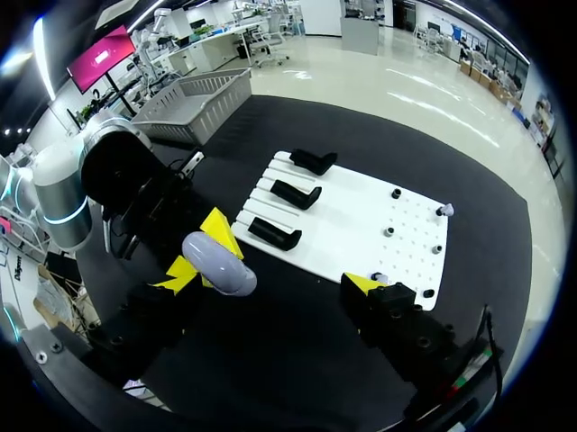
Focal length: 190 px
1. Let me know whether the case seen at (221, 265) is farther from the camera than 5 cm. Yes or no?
yes
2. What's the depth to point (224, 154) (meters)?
It's about 0.340 m away.
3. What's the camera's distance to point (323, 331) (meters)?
0.181 m, roughly.
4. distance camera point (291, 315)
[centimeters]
About 19.8 cm from the camera.
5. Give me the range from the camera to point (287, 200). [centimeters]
It's 24.8 cm away.
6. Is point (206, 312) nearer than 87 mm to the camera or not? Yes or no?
no
